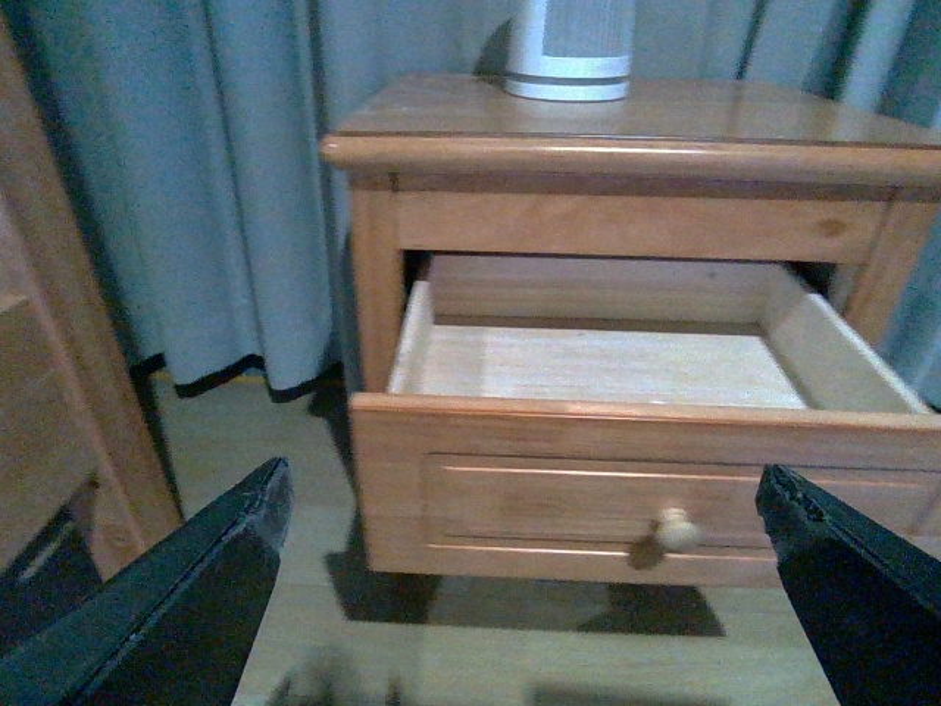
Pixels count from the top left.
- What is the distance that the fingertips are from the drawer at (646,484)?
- approx 10 in
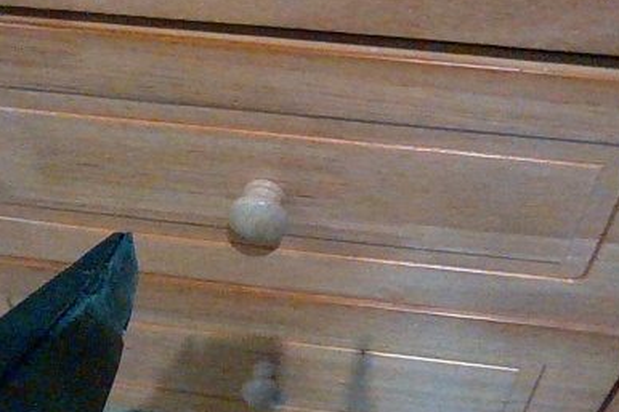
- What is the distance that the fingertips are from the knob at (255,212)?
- approx 7 in
